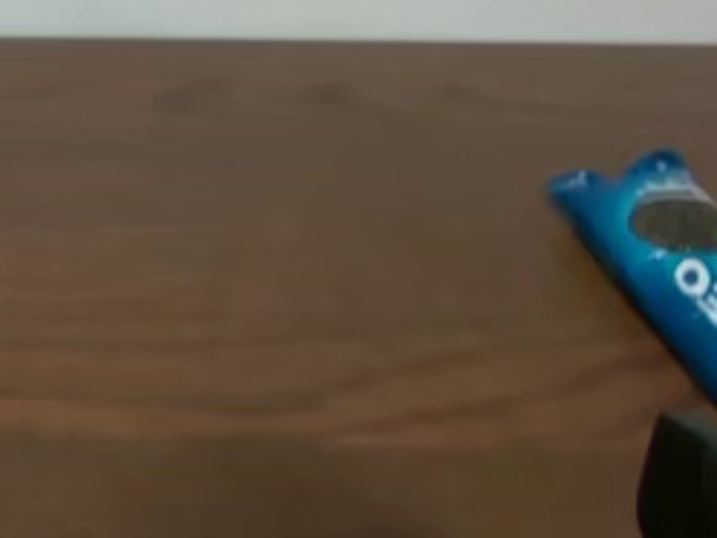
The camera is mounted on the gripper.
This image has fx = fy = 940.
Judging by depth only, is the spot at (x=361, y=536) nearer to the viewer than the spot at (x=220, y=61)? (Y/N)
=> Y
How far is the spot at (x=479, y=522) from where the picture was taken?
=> 0.320 meters
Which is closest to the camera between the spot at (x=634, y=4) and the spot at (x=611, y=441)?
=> the spot at (x=611, y=441)
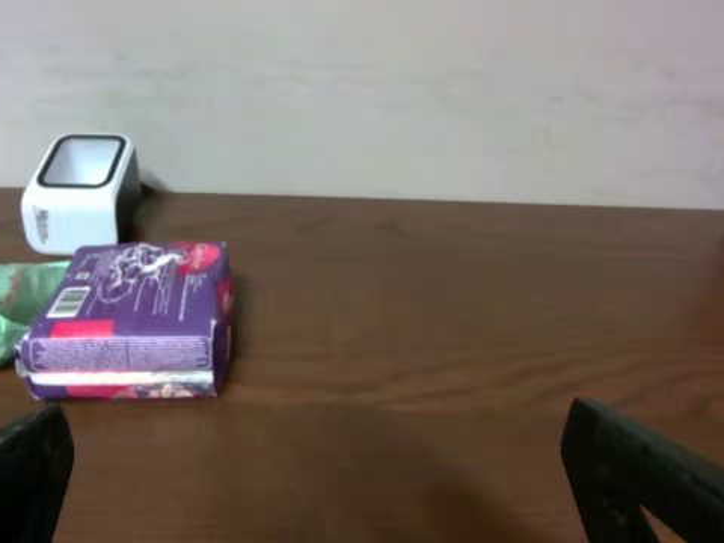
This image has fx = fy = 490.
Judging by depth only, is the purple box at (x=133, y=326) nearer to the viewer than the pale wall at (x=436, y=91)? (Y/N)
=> Y
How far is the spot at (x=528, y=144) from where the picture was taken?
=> 0.598 meters
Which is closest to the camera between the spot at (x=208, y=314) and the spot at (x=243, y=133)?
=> the spot at (x=208, y=314)
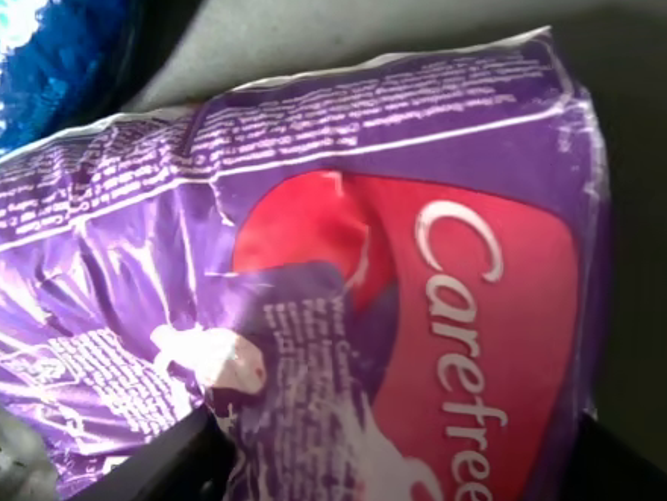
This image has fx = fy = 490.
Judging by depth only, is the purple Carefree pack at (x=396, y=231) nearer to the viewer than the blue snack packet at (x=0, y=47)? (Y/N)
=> Y
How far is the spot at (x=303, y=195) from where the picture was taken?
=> 0.069 meters
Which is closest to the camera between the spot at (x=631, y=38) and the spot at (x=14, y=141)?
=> the spot at (x=631, y=38)
